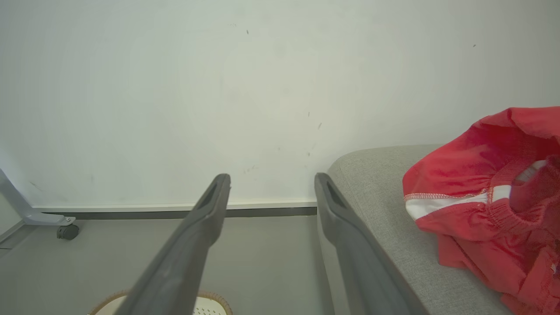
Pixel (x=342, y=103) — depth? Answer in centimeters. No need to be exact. Roughly 57 cm from the viewpoint.
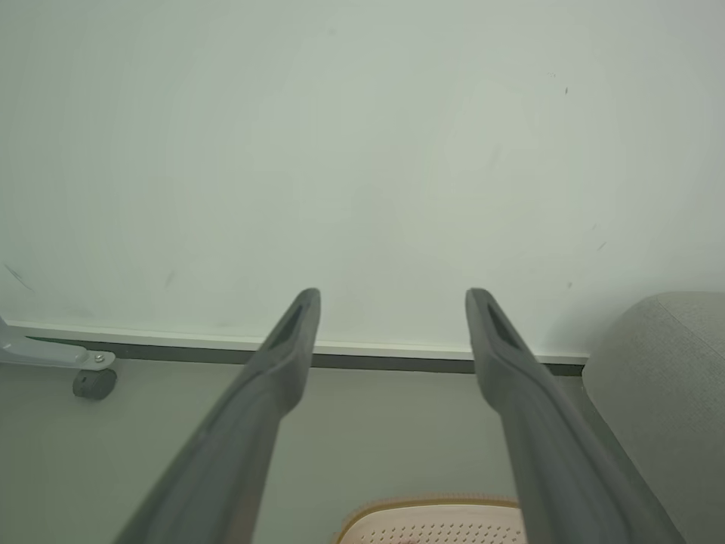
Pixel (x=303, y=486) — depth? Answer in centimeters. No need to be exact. Roughly 56 cm from the viewpoint.
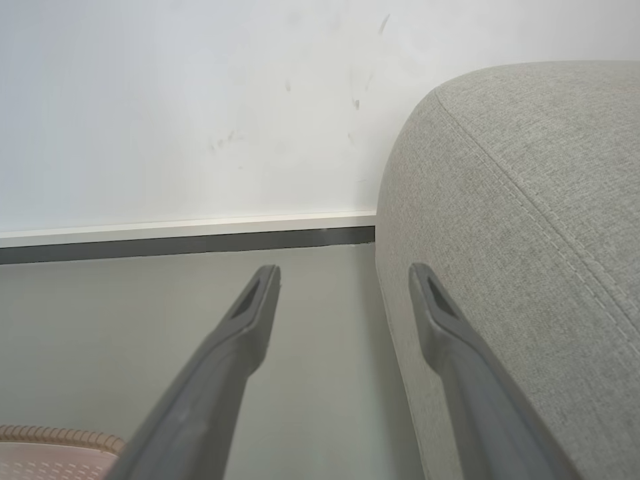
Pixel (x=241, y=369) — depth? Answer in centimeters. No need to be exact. Roughly 8 cm from the viewpoint.
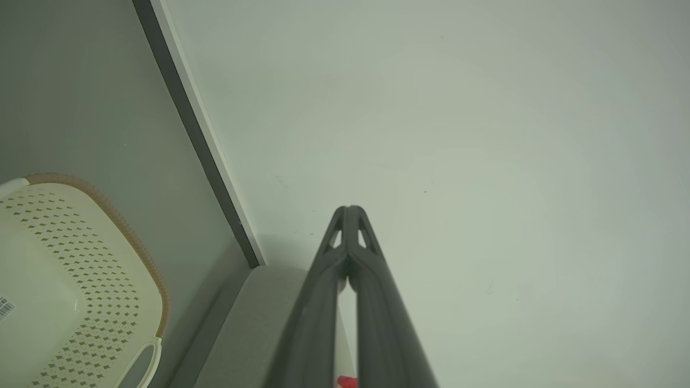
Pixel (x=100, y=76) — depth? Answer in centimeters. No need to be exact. Roughly 45 cm from the viewpoint.
